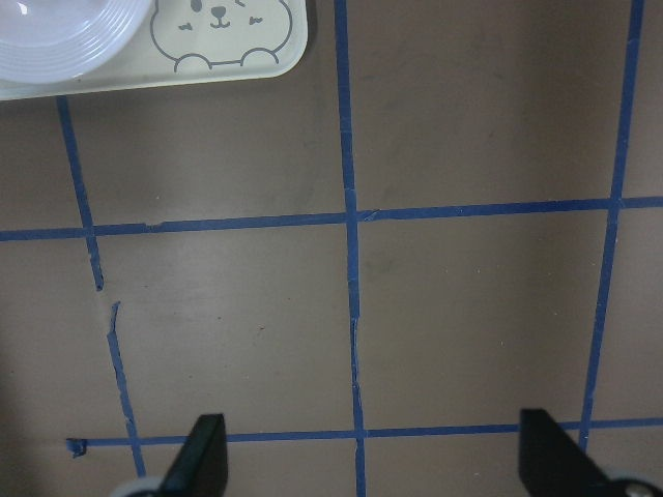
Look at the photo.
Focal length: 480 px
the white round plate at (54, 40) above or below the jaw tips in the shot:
Above
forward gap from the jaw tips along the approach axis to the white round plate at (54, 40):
26 centimetres
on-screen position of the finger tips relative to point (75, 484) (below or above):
Above
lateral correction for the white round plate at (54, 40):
Left
